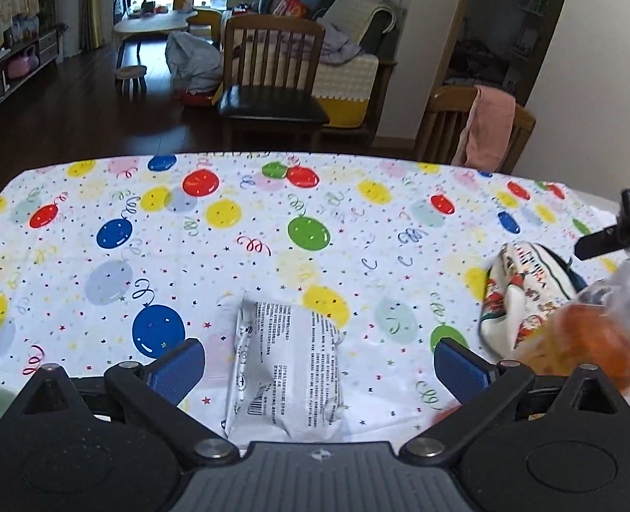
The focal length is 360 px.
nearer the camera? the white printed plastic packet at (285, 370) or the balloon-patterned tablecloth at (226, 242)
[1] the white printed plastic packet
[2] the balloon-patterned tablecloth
[1] the white printed plastic packet
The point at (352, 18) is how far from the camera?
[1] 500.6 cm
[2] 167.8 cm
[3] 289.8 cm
[2] 167.8 cm
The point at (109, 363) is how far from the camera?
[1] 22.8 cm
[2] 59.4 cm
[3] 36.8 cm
[1] 22.8 cm
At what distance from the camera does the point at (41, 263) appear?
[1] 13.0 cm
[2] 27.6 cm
[2] 27.6 cm
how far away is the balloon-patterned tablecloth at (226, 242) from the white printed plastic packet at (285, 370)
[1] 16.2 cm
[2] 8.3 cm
[1] 16.2 cm
